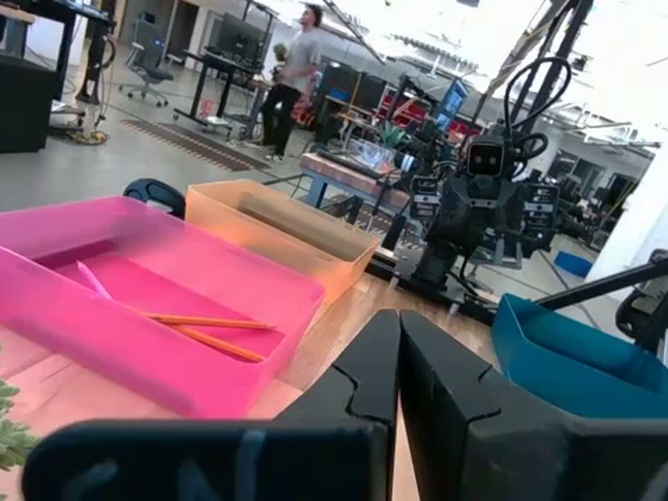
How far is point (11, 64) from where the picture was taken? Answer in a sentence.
It's about 9.4 feet away.
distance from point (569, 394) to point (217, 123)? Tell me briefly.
Around 15.5 feet, point to point.
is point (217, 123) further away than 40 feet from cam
No.
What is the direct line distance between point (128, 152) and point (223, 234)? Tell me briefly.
Roughly 12.2 feet in a straight line.
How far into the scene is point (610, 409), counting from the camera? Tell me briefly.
1.7 feet from the camera.
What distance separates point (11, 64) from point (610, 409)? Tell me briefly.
Estimated: 11.6 feet.
